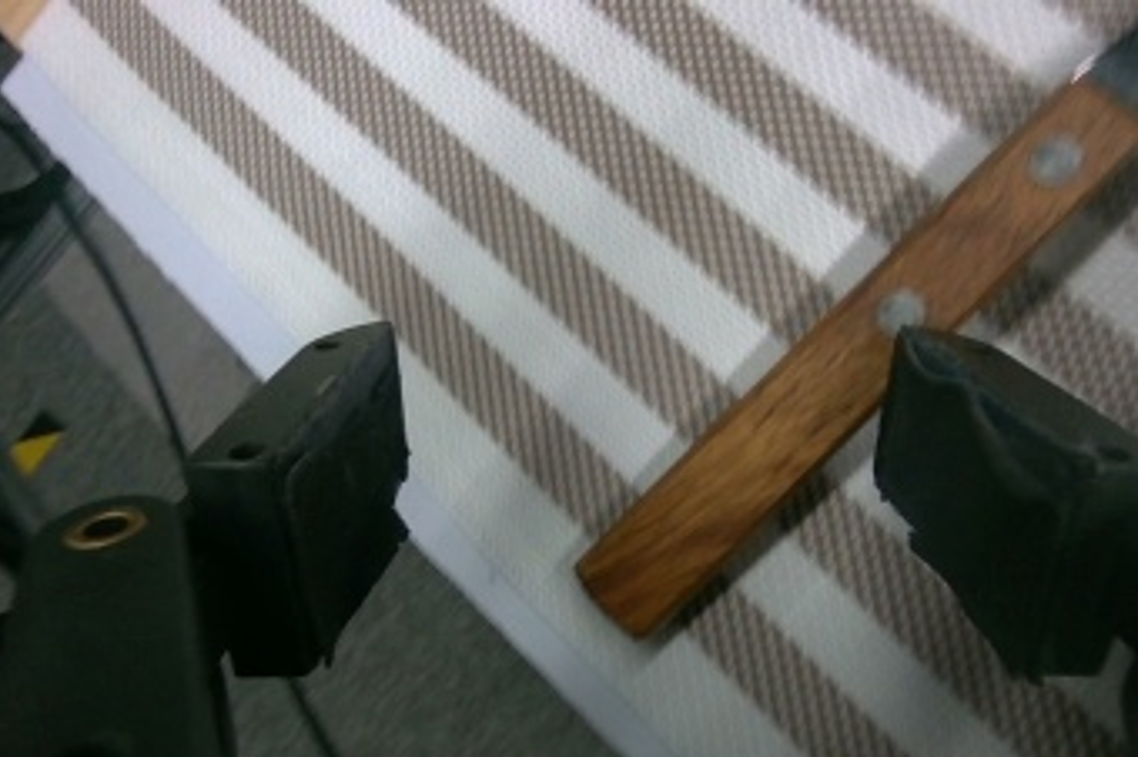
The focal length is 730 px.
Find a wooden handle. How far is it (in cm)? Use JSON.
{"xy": [651, 561], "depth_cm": 11.4}
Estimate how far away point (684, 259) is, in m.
0.126
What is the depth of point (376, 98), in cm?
14.4
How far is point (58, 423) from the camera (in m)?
1.008
